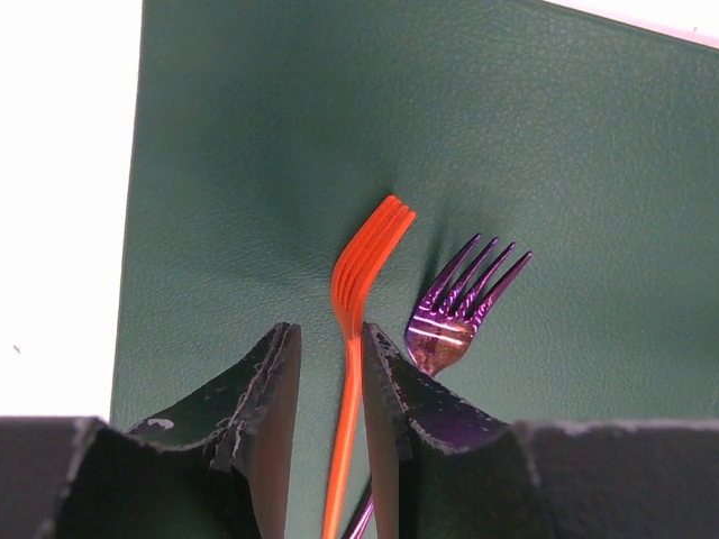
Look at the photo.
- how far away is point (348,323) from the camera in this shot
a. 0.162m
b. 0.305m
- a
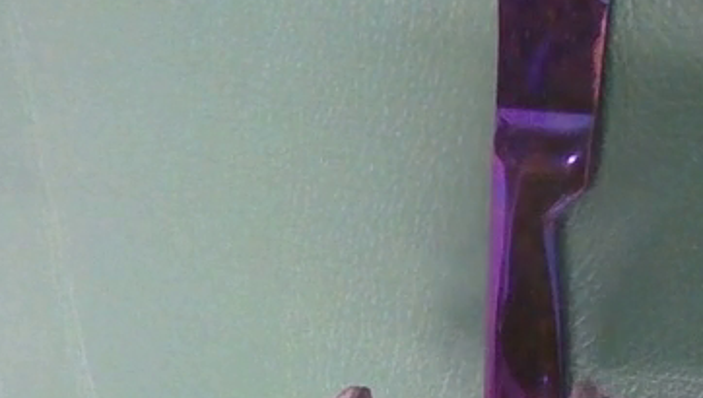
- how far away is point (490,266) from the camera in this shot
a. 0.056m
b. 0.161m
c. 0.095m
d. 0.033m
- b
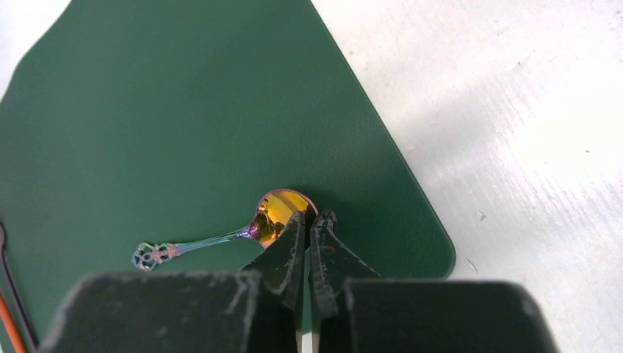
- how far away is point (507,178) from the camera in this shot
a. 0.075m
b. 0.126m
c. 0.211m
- b
